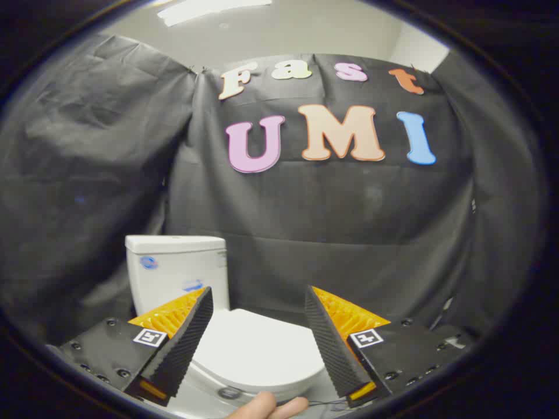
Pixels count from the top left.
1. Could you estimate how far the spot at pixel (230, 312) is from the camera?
approximately 0.575 meters
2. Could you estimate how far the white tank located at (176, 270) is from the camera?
approximately 0.441 meters
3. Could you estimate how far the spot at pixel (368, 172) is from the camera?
approximately 0.684 meters
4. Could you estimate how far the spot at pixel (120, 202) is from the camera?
approximately 0.588 meters
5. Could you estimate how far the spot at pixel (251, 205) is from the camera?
approximately 0.818 meters
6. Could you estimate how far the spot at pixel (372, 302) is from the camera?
approximately 0.617 meters
